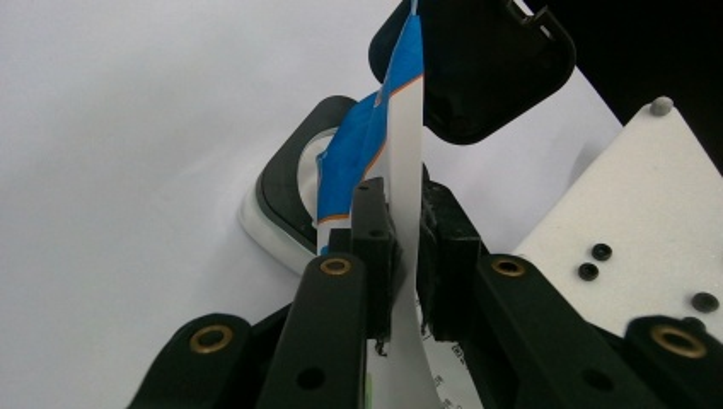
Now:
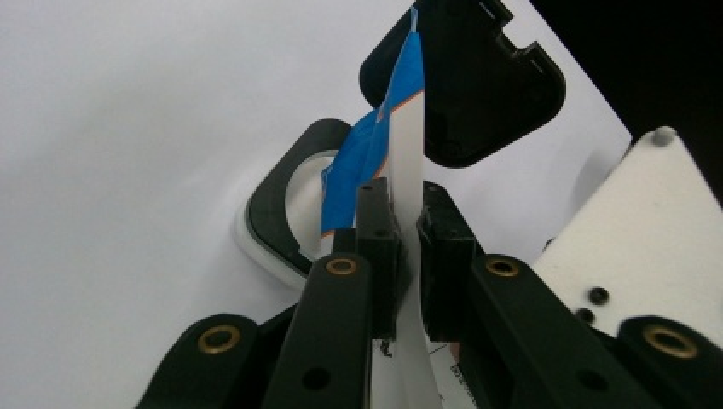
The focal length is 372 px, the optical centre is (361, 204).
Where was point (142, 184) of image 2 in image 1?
[146, 169]
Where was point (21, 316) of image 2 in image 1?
[23, 302]
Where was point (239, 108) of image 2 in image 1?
[242, 94]
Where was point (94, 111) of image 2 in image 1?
[96, 96]
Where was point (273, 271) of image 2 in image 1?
[280, 256]
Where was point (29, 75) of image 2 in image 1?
[30, 59]
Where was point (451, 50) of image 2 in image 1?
[460, 20]
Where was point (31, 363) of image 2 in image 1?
[34, 351]
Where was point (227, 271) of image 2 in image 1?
[234, 257]
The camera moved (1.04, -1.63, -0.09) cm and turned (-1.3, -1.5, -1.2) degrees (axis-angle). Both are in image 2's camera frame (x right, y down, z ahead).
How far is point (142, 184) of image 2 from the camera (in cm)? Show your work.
Same point in image 1: (146, 169)
Lens distortion: small
Without the rotation = (146, 169) rotated by (1.3, 1.5, 1.2) degrees = (159, 157)
Shift in y = 157 - 184 = -27 px
Pixels from centre = 157 - 204 = -47 px
Depth = (focal length * move down - pixels from centre * move ahead) / shift = (372 * (-1.63) - (-47) * (-0.09)) / (-27) = (-606.36 - 4.23) / (-27) = -610.59 / (-27) = 22.6 cm
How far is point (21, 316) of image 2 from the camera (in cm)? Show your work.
Same point in image 1: (23, 302)
Lens distortion: small
Without the rotation = (23, 302) rotated by (1.3, 1.5, 1.2) degrees = (40, 284)
Shift in y = 284 - 316 = -32 px
Pixels from centre = 284 - 204 = 80 px
Depth = (focal length * move down - pixels from centre * move ahead) / shift = (372 * (-1.63) - 80 * (-0.09)) / (-32) = (-606.36 - (-7.2)) / (-32) = -599.16 / (-32) = 18.7 cm
